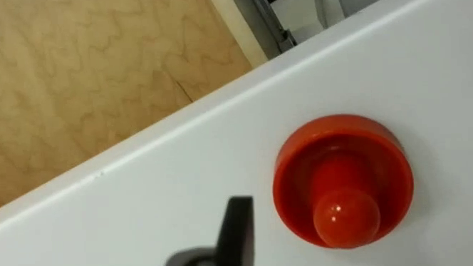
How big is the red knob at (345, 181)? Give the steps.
Physical size ~ 7.3 cm
Edge pixels: (273, 181), (412, 181)
Apparent size = 412 - 273 = 139 px
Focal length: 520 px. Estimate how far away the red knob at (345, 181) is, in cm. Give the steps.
Distance from the camera = focal length * physical size / apparent size = 520 * 7.3 / 139 = 27.3 cm
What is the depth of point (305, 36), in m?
0.479
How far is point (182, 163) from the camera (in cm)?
28.5
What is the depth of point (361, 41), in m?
0.254
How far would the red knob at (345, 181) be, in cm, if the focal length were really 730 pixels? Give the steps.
Distance from the camera = focal length * physical size / apparent size = 730 * 7.3 / 139 = 38.3 cm
